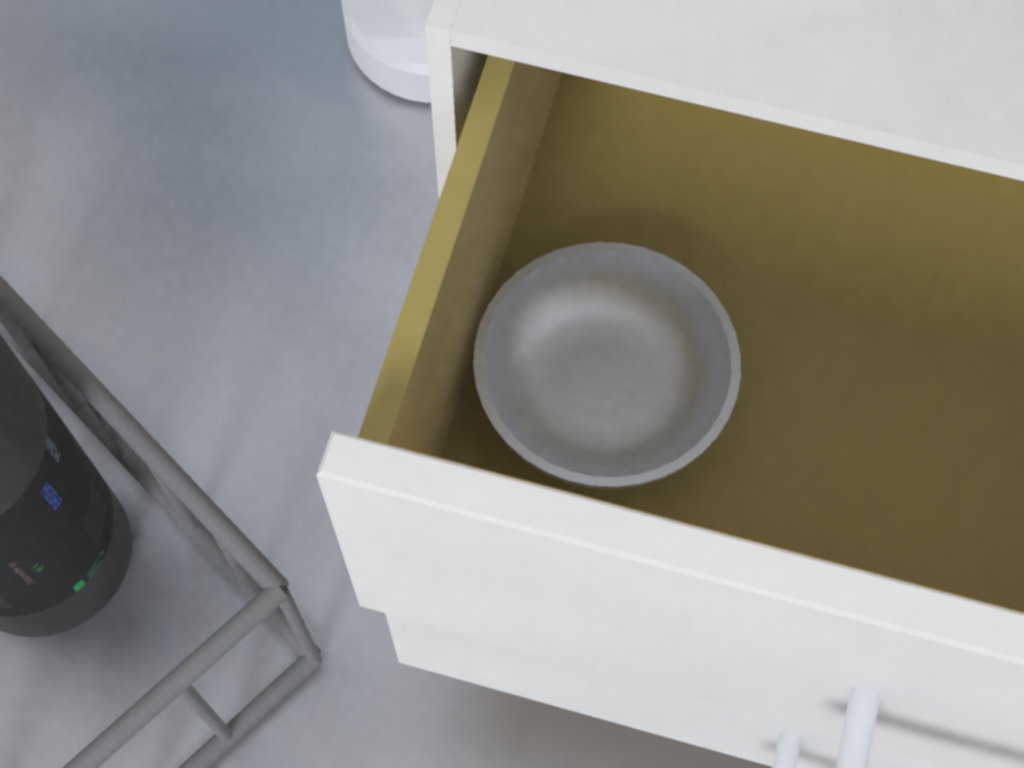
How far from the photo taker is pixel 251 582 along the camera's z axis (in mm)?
735

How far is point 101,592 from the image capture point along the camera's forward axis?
74.5 cm

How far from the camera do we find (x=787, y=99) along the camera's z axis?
0.40 metres

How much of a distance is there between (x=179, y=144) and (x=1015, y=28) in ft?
1.83

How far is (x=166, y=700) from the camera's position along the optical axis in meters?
0.61

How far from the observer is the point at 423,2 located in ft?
2.70

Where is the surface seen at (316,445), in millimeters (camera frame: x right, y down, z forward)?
(-101, 32, 793)

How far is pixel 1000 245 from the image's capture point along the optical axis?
53.0 centimetres

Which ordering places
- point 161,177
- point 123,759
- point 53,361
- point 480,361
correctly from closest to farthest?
point 480,361, point 53,361, point 123,759, point 161,177

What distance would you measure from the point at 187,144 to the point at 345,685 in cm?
32.1

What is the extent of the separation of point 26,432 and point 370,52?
0.34m

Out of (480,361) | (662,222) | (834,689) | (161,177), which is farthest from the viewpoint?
(161,177)

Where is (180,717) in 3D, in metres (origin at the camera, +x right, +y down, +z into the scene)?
(-0.159, 0.160, 0.737)

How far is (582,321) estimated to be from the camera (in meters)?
0.51

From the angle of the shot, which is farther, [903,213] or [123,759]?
[123,759]

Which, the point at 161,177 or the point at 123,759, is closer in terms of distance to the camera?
the point at 123,759

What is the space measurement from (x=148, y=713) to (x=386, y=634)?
0.17 m

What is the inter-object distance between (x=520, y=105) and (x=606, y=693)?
216 mm

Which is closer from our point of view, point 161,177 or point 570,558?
point 570,558

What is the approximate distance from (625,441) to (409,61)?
16.12 inches

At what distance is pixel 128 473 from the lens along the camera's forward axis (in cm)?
78.6

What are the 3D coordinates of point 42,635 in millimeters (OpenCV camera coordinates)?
(-229, 123, 751)

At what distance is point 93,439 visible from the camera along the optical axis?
793 millimetres
